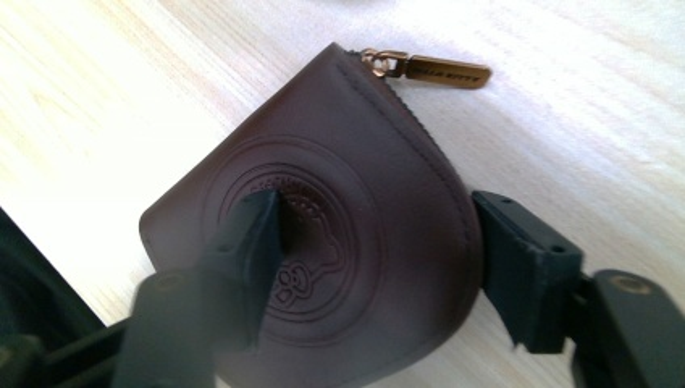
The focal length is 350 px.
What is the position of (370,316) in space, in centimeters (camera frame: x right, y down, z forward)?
(0.8, 3.5, 10.0)

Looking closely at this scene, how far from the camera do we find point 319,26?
0.117 meters

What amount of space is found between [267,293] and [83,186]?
0.143m

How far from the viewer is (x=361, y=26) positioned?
0.112 m

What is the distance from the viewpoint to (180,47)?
13.7 cm

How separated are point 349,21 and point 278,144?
1.89 inches

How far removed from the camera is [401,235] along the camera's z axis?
3.66 inches

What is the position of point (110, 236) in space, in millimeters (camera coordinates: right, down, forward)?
(-112, 21, 168)

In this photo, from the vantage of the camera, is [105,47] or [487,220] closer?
[487,220]

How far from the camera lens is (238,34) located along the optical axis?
12.8cm

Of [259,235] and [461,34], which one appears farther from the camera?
[461,34]

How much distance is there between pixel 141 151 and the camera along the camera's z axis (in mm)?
153

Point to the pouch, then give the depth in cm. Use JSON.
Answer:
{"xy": [340, 186], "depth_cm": 9.7}

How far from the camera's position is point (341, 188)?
0.317 feet

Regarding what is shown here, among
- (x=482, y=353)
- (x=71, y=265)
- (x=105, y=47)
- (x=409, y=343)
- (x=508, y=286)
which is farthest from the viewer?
(x=71, y=265)

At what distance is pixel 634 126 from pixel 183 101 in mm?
151

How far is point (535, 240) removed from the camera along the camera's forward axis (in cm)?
6.8

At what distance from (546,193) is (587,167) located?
0.041ft
